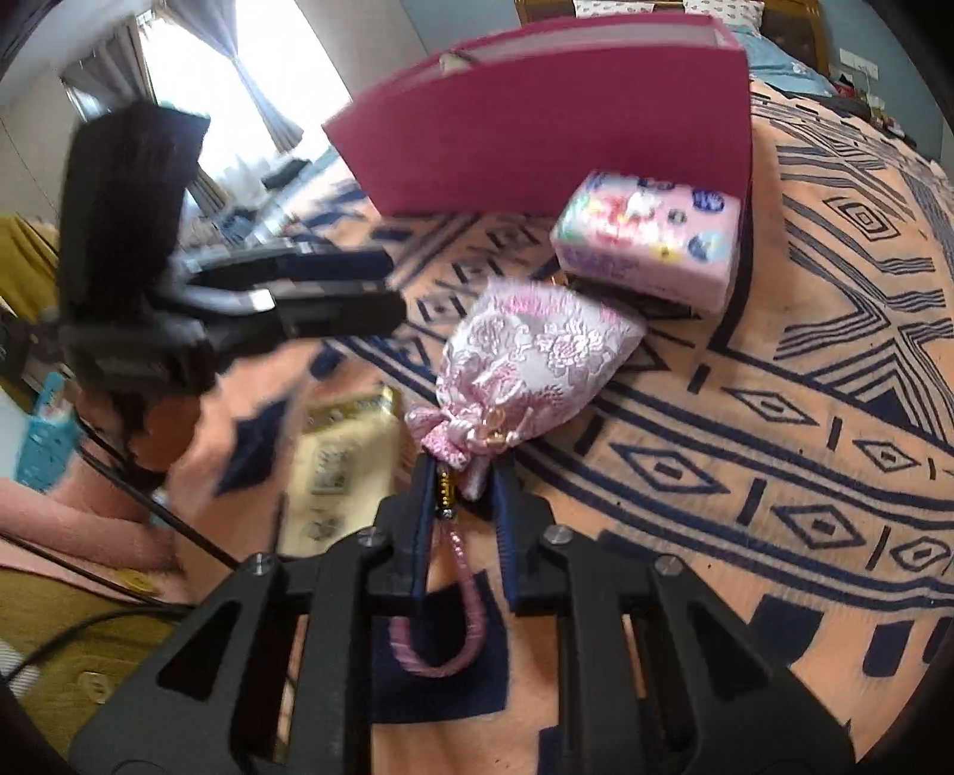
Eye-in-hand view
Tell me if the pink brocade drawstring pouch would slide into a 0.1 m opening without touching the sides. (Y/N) Y
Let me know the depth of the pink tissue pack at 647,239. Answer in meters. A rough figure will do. 0.12 m
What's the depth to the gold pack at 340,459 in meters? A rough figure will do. 0.14 m
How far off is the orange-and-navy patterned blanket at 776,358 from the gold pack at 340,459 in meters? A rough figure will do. 0.19 m
